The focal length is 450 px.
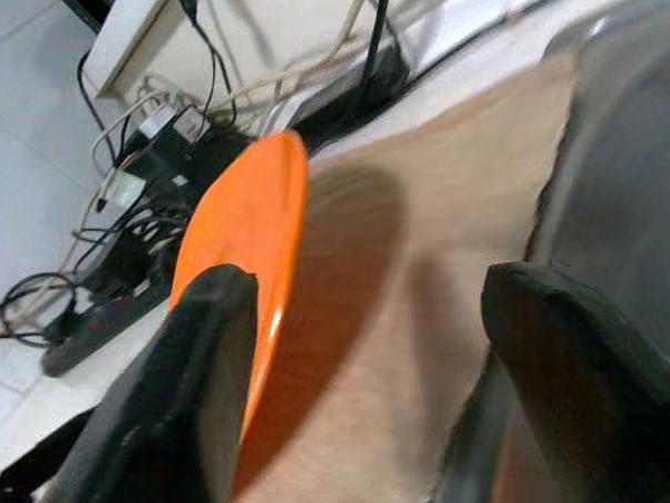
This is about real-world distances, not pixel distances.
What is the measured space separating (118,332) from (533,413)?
1.616 ft

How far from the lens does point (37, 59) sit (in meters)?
0.64

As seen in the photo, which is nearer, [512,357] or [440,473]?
[512,357]

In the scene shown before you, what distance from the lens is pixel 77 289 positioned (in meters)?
0.64

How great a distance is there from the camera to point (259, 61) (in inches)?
19.18

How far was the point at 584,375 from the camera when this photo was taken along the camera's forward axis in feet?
0.22

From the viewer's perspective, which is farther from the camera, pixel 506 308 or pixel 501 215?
pixel 501 215

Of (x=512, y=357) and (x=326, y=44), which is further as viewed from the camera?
(x=326, y=44)

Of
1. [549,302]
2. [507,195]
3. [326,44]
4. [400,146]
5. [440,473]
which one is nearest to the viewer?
[549,302]

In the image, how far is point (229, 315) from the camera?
7.6cm

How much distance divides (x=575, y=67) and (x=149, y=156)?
18.69 inches

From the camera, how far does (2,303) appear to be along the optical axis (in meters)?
0.60

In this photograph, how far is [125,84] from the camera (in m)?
0.65

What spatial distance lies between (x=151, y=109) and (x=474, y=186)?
1.824 feet

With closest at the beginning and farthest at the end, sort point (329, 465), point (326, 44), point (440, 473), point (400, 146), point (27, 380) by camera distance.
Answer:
point (440, 473) < point (329, 465) < point (400, 146) < point (326, 44) < point (27, 380)

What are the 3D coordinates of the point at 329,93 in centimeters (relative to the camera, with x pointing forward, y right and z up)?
(42.9, -0.6, 15.2)

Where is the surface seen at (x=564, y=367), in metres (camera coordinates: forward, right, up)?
(0.071, 0.036, -0.018)

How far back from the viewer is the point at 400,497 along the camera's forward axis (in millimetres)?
136

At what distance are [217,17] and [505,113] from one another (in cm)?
35.3

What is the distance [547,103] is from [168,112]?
46.5cm

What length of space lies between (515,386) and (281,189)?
157 mm

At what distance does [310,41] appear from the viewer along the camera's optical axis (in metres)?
0.43

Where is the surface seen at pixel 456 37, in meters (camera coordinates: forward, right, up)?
(0.350, 0.095, 0.168)
